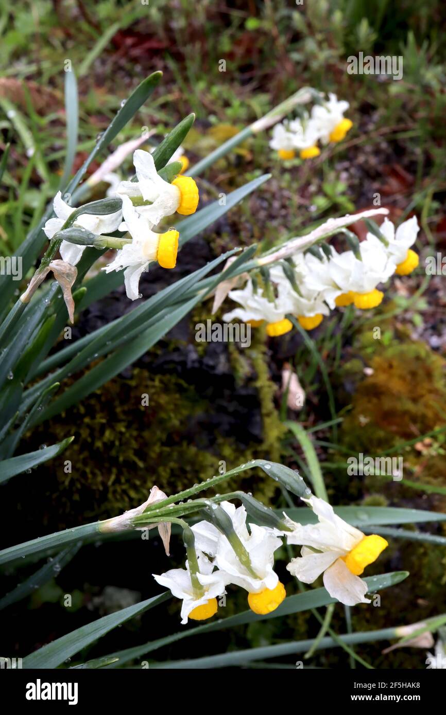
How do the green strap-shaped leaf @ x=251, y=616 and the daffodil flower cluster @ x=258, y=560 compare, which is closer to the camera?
daffodil flower cluster
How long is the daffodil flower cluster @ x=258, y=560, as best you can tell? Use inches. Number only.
4.0
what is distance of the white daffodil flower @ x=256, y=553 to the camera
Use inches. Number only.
15.8
